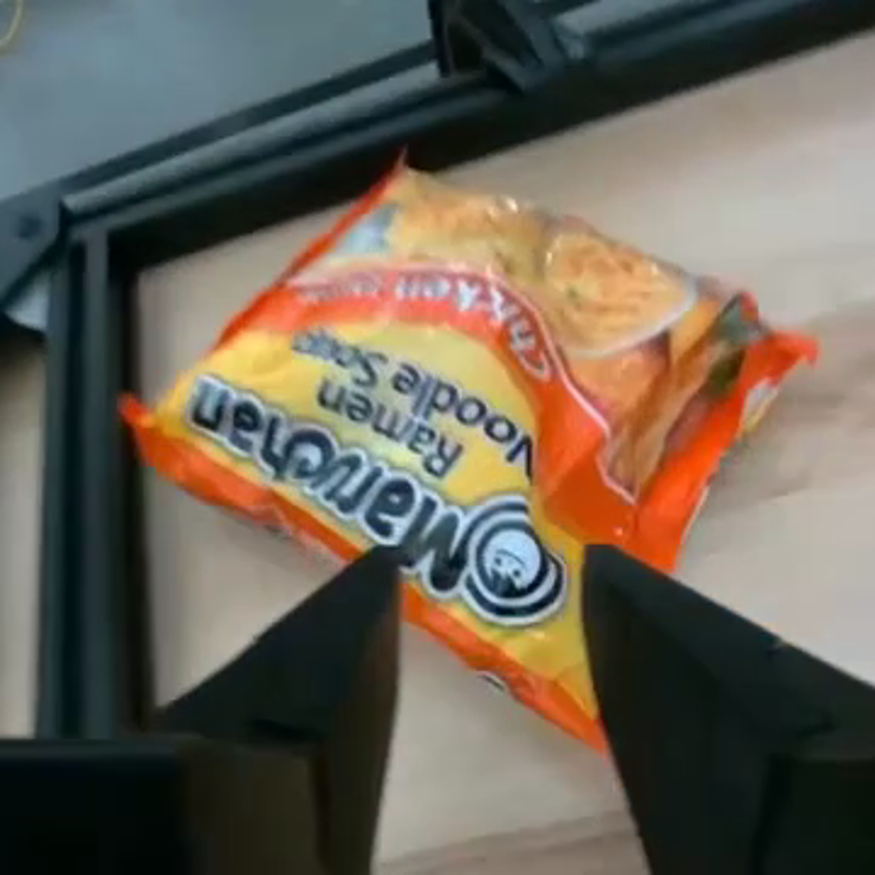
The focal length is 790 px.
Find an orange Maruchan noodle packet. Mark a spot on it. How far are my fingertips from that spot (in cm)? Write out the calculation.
Where the fingertips would meet: pixel (488, 580), depth ≈ 11.0 cm
Orange Maruchan noodle packet: pixel (475, 397), depth ≈ 17.6 cm
Forward = object depth - fingertip depth = 17.6 - 11.0 = 6.6 cm
Right of the fingertips ≈ 0.3 cm
Down from the fingertips ≈ -2.9 cm
Straight-line distance = √(forward² + right² + down²) = √(6.6² + 0.3² + (-2.9)²) = 7.2 cm
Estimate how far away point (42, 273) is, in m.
0.253
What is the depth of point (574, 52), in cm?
24.8
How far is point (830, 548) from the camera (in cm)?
18.7
